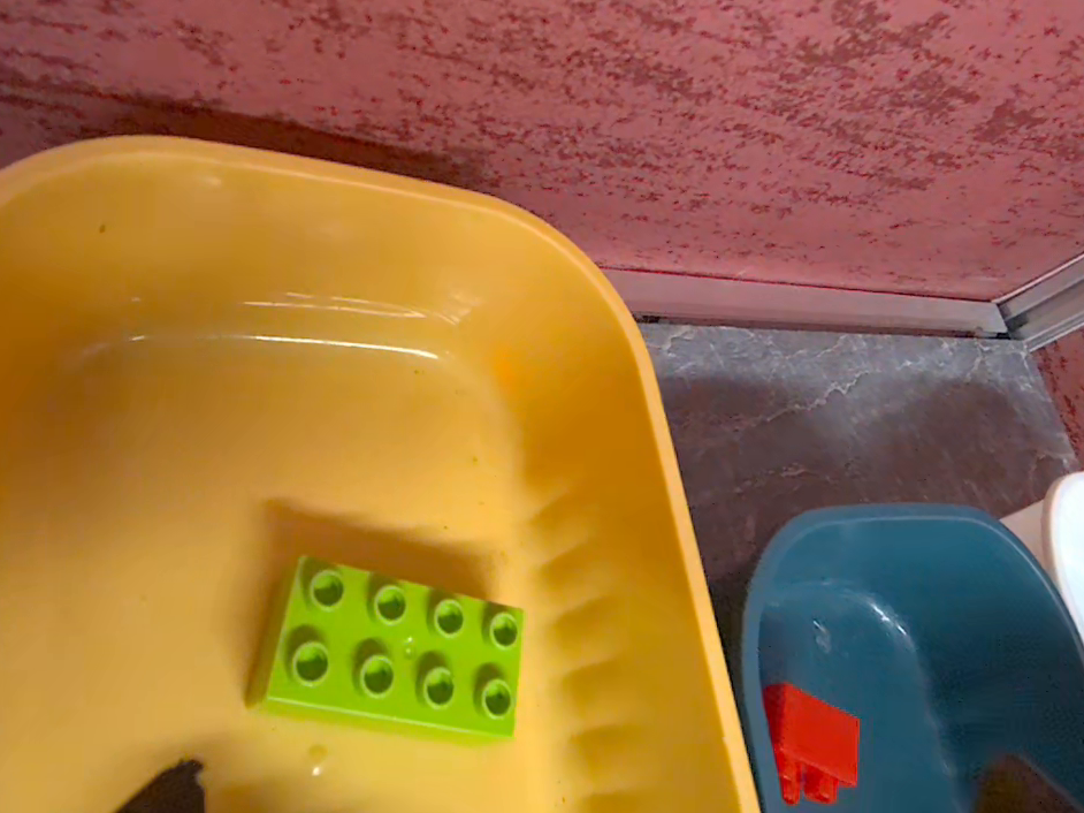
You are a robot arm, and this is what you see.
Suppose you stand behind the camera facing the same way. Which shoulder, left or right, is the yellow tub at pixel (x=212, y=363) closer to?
left

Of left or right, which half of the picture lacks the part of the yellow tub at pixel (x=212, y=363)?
right

